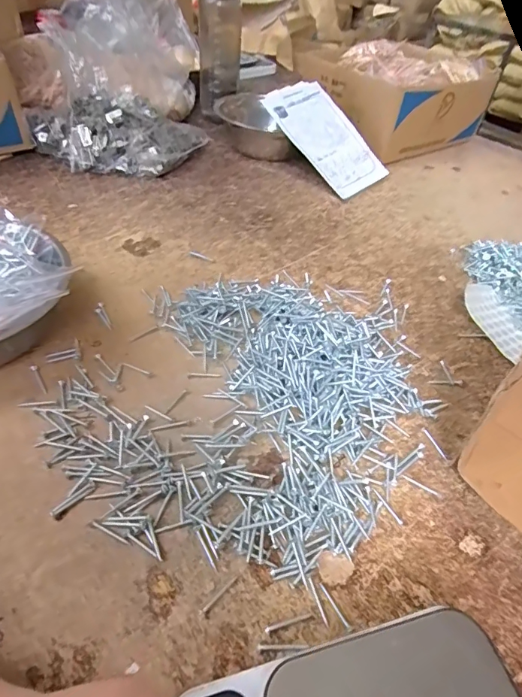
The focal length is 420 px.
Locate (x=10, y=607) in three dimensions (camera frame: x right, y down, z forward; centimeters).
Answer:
(-15.8, 16.4, 26.3)

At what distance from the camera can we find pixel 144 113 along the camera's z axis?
71.9 centimetres

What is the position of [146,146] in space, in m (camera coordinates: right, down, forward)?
(-0.183, -0.323, 0.689)

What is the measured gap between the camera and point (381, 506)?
335 mm

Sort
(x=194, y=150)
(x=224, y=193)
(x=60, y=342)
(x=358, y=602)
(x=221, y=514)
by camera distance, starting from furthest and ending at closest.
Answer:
(x=194, y=150), (x=224, y=193), (x=60, y=342), (x=221, y=514), (x=358, y=602)

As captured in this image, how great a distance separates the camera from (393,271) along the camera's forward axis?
1.905 feet

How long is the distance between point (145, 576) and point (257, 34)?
278.5 cm

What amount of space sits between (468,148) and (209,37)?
583 millimetres

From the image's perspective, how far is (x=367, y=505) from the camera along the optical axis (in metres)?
0.33

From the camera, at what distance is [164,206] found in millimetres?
646

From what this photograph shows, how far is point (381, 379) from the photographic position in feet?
1.36

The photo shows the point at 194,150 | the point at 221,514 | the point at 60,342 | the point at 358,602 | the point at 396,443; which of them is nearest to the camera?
the point at 358,602

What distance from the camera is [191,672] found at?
0.25 meters

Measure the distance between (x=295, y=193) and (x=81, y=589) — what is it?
633mm

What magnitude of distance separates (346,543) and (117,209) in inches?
21.47

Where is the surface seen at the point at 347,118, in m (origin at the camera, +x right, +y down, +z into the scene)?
(0.158, -0.420, 0.787)

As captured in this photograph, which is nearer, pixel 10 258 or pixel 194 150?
pixel 10 258

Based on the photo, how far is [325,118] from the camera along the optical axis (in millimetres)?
768

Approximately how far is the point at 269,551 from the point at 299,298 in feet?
0.88

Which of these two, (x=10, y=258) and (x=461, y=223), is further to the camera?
(x=461, y=223)

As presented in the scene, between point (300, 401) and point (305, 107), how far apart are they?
59.7cm

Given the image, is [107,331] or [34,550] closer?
[34,550]

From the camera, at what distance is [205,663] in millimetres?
254
